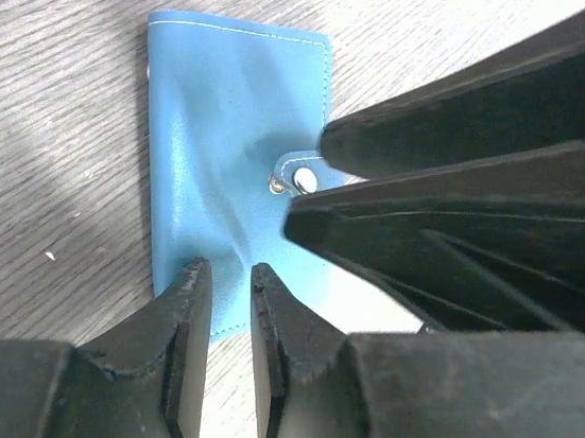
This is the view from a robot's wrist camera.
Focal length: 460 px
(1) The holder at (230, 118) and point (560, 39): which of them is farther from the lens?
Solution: The holder at (230, 118), by depth.
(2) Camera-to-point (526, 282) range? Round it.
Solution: Estimated at 10 centimetres.
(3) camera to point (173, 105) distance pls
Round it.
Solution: About 13 centimetres from the camera.
